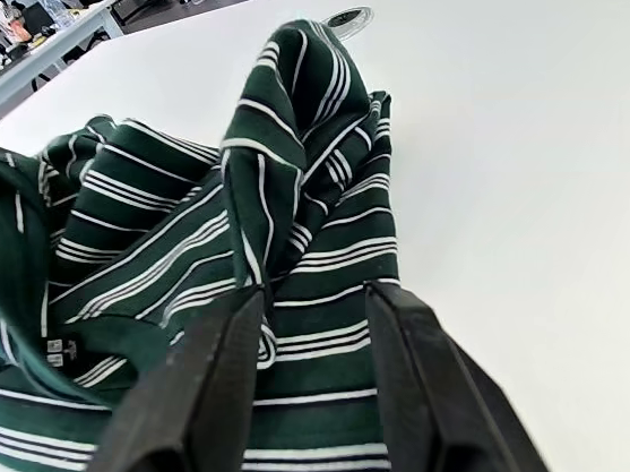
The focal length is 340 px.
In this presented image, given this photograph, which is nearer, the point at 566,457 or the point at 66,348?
the point at 566,457

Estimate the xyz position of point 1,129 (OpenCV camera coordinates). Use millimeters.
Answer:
(-536, -182, 607)

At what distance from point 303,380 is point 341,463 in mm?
28

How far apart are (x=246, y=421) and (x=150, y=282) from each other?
116 millimetres

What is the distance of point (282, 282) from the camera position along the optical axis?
0.14m

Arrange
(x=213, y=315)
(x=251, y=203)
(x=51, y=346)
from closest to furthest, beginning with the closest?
1. (x=213, y=315)
2. (x=251, y=203)
3. (x=51, y=346)

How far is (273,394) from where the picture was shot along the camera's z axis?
0.12 meters

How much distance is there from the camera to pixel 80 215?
0.18 m

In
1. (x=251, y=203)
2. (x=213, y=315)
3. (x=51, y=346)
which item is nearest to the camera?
(x=213, y=315)

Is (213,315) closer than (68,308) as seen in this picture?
Yes

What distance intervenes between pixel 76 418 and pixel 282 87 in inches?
6.23

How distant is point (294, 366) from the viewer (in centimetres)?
12.2

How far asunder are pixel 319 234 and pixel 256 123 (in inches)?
2.14

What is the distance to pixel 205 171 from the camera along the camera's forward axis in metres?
0.21

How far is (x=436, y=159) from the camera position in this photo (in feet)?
0.57

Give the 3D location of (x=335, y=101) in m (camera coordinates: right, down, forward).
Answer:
(0.009, -0.060, 0.157)

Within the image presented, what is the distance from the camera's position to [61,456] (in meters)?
0.14

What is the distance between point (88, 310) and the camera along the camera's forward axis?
0.575 ft

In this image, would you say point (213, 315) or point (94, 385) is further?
point (94, 385)

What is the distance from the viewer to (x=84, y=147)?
0.691ft

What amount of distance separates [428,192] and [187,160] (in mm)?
134

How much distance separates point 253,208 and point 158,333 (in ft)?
0.26

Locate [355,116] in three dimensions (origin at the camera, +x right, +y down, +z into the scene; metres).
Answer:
(0.020, -0.058, 0.167)
